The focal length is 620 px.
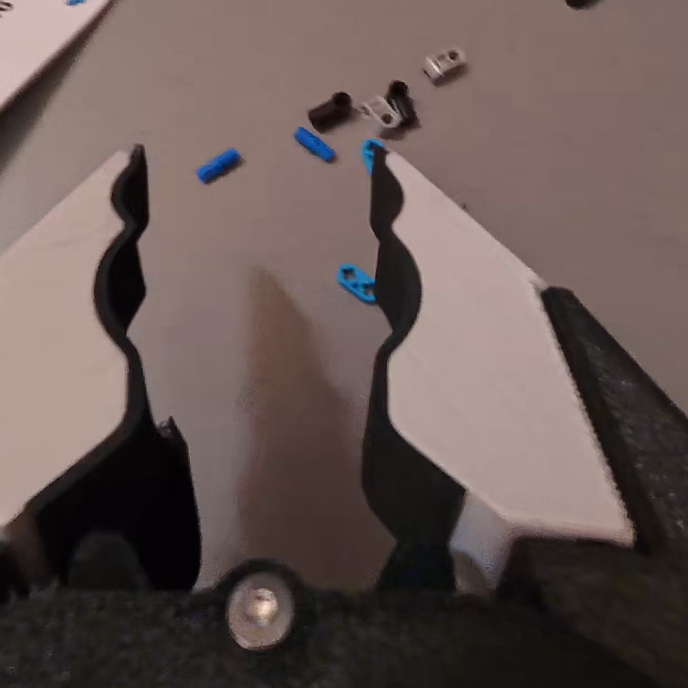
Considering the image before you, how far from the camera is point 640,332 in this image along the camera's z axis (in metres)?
0.218

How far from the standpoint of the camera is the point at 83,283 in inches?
3.48

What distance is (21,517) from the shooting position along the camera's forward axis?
0.064 m

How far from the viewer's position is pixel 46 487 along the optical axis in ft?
0.217

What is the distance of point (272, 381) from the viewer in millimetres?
194

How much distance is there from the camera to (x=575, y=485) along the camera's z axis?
7.4 cm

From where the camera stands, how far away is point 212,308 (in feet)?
0.641

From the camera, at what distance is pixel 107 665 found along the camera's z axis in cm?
5.3

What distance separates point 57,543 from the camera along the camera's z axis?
0.068 m
